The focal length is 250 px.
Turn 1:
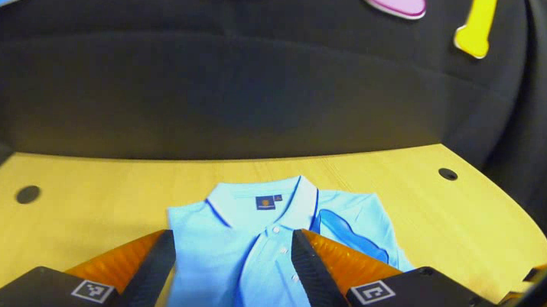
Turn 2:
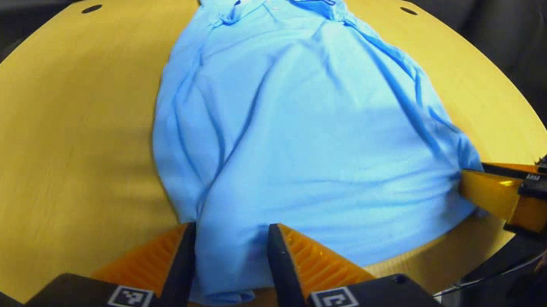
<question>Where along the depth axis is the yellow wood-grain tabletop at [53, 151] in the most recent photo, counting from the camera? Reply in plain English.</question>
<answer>162 mm.</answer>
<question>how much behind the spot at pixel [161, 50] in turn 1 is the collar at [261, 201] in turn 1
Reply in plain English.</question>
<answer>Depth difference is 124 mm.</answer>
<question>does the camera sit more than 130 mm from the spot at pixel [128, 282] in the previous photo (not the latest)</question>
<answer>no</answer>
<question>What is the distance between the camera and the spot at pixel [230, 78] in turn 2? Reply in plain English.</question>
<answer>The spot at pixel [230, 78] in turn 2 sits about 234 mm away.</answer>
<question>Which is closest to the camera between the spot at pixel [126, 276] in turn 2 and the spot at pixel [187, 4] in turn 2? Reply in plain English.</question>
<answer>It's the spot at pixel [126, 276] in turn 2.</answer>
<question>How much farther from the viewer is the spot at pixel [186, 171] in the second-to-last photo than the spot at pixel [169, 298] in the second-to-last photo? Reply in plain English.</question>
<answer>Approximately 197 mm.</answer>
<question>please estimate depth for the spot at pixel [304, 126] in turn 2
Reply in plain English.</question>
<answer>It's 207 mm away.</answer>
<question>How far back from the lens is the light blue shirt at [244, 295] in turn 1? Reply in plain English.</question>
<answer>The depth is 218 mm.</answer>
